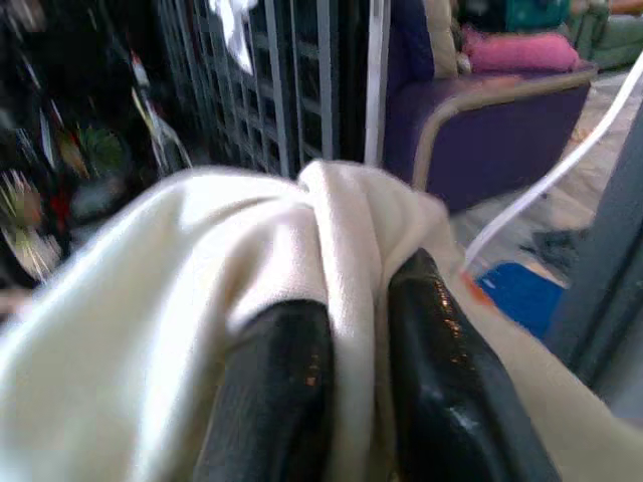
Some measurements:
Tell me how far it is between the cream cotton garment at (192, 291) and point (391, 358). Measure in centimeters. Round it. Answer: ~4 centimeters
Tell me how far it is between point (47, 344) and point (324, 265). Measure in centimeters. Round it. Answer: ~6 centimeters
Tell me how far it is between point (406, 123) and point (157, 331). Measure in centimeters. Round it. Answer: ~95 centimeters
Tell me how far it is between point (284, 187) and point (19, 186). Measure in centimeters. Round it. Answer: ~129 centimeters
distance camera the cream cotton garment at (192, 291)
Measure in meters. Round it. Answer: ~0.08 meters
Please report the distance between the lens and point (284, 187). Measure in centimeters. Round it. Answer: ~10 centimeters
